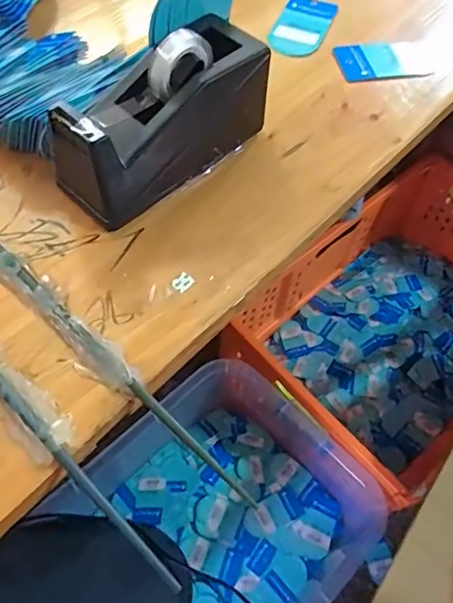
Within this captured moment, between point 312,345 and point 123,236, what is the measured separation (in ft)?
2.476

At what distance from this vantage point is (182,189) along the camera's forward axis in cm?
33.6

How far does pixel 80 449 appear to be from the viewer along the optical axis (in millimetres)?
247

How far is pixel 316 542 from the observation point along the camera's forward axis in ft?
2.423

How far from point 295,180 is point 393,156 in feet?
0.275

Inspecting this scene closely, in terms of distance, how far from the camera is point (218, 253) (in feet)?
1.025

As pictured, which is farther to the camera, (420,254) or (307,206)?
(420,254)

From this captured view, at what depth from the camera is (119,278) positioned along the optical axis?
29.9 cm

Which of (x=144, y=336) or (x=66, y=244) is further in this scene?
(x=66, y=244)

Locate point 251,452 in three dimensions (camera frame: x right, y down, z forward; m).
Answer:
(0.041, 0.251, 0.802)

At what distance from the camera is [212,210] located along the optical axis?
33.0cm

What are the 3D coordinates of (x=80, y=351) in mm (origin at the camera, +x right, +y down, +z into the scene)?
(-81, 28, 268)

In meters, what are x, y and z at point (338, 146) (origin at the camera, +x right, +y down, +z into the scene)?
(0.086, -0.119, 0.370)

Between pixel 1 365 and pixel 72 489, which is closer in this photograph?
pixel 1 365

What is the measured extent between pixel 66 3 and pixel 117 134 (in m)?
0.275

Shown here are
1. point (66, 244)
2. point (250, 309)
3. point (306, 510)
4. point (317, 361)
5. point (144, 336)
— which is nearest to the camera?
point (144, 336)

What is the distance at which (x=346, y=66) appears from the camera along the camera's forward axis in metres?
0.417

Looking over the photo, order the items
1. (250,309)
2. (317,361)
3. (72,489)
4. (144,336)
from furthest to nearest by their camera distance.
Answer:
(317,361) > (250,309) > (72,489) > (144,336)

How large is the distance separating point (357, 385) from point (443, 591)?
0.451m

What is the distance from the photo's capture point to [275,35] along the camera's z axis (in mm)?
435

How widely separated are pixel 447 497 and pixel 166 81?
1.838ft

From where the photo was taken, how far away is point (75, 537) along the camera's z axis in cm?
47.4

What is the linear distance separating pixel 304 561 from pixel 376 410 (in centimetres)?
33.8
